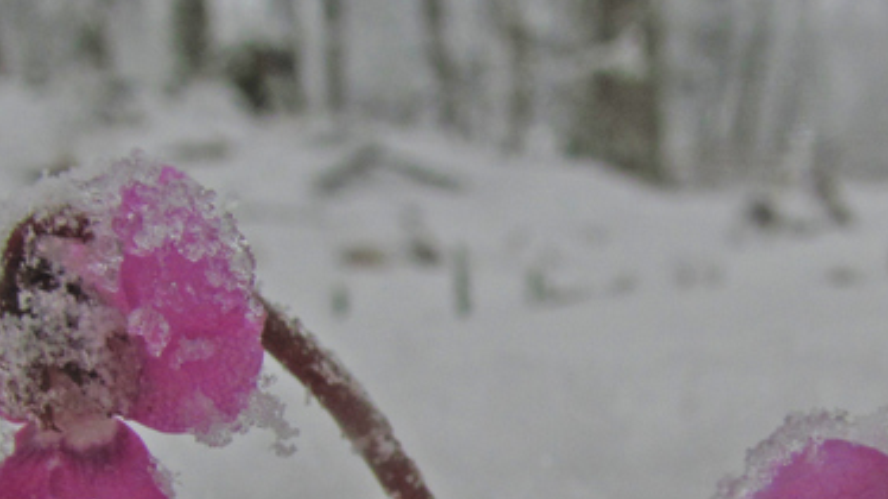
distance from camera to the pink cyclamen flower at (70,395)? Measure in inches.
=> 2.9 in
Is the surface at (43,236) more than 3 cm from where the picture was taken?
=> yes
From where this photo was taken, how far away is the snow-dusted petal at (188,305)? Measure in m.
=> 0.073 m
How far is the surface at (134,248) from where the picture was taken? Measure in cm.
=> 7.2 cm
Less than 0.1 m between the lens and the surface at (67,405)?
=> yes
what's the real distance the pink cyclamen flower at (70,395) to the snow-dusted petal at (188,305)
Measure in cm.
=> 0.7 cm
